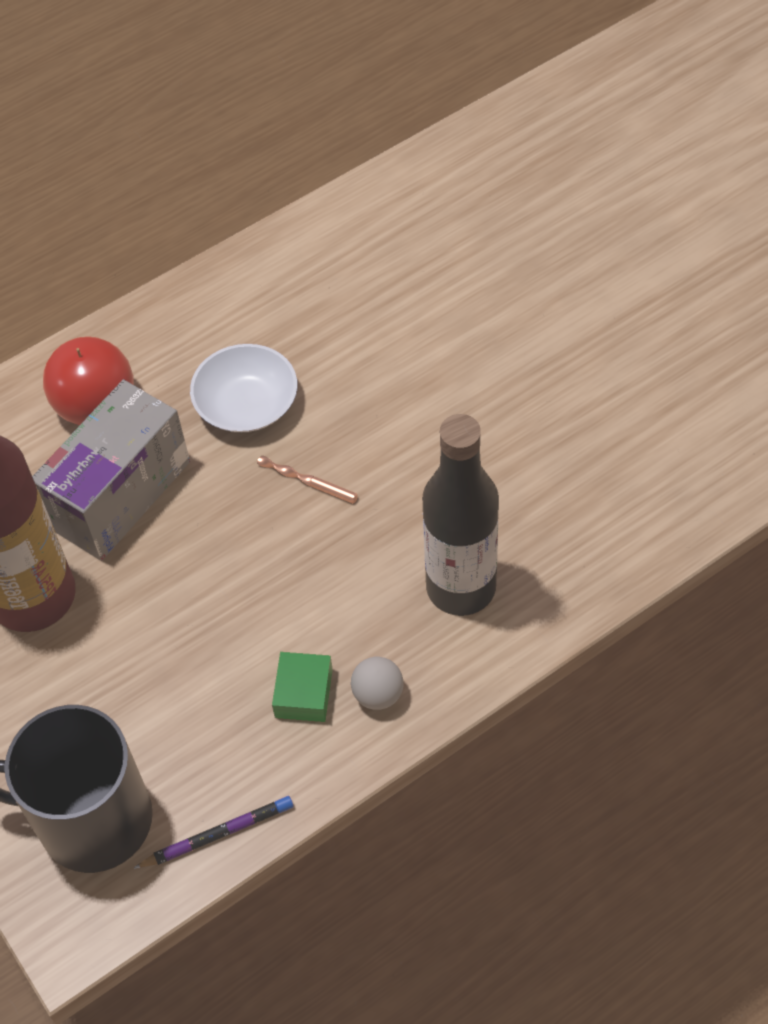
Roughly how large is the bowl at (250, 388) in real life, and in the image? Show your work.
Actual span ≈ 9.6 cm
Endpoints: (190, 388), (296, 388)
Span in pixels = 296 − 190 = 106 px
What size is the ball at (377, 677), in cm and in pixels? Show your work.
Actual span ≈ 4.1 cm
Endpoints: (377, 657), (377, 709)
Span in pixels = 709 − 657 = 52 px
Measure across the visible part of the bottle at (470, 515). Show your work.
Actual span ≈ 5.8 cm
Endpoints: (423, 515), (498, 515)
Span in pixels = 498 − 423 = 75 px
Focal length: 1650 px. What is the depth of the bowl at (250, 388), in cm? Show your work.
Distance from the camera = focal length × actual span / span in pixels = 1650 × 9.6 / 106 = 149.4 cm
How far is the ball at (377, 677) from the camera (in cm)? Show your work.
Distance from the camera = focal length × actual span / span in pixels = 1650 × 4.1 / 52 = 130.1 cm
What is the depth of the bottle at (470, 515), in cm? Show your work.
Distance from the camera = focal length × actual span / span in pixels = 1650 × 5.8 / 75 = 127.6 cm
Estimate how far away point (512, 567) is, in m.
1.41
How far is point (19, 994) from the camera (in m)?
2.02
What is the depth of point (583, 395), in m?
1.50
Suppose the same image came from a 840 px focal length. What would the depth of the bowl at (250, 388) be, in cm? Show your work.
Distance from the camera = focal length × actual span / span in pixels = 840 × 9.6 / 106 = 76.1 cm
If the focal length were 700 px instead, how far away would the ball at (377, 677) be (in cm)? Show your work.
Distance from the camera = focal length × actual span / span in pixels = 700 × 4.1 / 52 = 55.2 cm
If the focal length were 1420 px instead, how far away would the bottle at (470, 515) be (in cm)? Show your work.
Distance from the camera = focal length × actual span / span in pixels = 1420 × 5.8 / 75 = 109.8 cm
